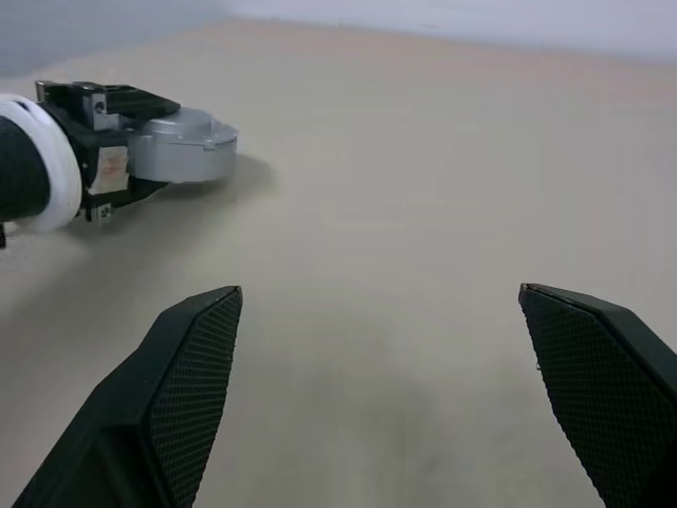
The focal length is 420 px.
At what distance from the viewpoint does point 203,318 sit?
0.257 feet

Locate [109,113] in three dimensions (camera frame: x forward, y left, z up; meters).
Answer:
(0.213, 0.116, 0.072)

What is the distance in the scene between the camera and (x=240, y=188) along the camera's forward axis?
0.889ft

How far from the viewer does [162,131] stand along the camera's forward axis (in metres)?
0.231

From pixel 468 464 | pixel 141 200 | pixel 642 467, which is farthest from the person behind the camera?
pixel 141 200

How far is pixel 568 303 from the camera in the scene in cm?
8.4

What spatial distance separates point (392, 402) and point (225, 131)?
0.194m

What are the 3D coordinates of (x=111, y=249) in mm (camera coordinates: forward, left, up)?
(231, 124, 2)

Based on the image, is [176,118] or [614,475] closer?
[614,475]

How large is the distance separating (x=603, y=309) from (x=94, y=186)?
8.78 inches

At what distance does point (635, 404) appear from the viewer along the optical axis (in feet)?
0.212

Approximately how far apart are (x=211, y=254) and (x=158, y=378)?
6.62 inches

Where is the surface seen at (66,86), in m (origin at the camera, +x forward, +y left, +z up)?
(0.207, 0.135, 0.084)

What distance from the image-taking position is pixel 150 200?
26.3 cm

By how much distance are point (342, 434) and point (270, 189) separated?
0.170 metres

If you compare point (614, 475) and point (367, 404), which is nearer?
point (614, 475)

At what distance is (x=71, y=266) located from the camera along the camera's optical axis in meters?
0.223

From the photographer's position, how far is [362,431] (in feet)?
0.473

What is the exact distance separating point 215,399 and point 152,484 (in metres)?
0.023

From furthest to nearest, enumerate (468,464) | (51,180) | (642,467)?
1. (51,180)
2. (468,464)
3. (642,467)

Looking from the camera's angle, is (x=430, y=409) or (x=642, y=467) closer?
(x=642, y=467)

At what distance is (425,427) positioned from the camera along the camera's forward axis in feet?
0.466

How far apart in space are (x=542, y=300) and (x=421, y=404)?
0.237 feet
